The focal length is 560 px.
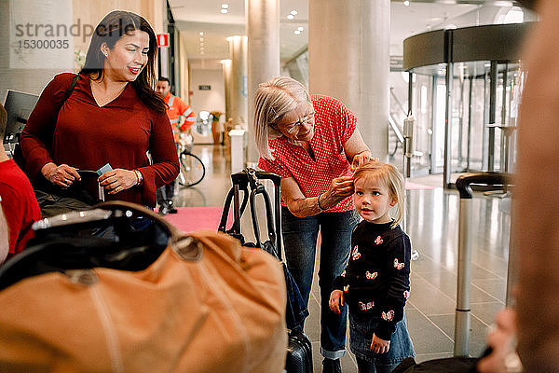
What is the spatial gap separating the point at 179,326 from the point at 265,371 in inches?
8.5

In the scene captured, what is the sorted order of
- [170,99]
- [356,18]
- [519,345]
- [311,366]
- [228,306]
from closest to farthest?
[519,345] < [228,306] < [311,366] < [356,18] < [170,99]

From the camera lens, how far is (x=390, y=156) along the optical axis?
774 inches

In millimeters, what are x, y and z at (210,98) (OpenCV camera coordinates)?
(-4974, -6310, 40281)

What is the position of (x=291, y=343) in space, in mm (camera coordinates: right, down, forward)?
(44, 591, 2117)

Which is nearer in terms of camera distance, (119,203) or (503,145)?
(119,203)

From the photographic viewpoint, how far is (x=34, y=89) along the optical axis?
17.2ft

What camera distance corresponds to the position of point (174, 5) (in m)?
19.5

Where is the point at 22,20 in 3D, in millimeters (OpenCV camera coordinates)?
(-2351, -1515, 5148)

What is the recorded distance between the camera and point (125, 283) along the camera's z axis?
98 cm

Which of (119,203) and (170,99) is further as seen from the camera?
(170,99)

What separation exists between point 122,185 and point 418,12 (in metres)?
16.3

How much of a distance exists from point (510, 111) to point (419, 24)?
6.86 metres

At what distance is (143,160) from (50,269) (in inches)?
56.9

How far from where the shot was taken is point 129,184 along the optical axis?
2.29 m

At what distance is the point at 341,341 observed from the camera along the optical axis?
9.09 ft

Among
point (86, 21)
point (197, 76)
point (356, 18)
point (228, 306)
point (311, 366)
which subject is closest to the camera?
point (228, 306)

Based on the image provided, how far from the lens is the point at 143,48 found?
2.44 m

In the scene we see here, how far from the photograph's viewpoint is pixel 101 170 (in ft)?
7.39

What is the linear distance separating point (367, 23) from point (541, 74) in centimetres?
460

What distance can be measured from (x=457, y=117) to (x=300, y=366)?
1399 cm

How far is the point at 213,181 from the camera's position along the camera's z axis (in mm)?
12578

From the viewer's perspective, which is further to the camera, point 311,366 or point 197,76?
point 197,76
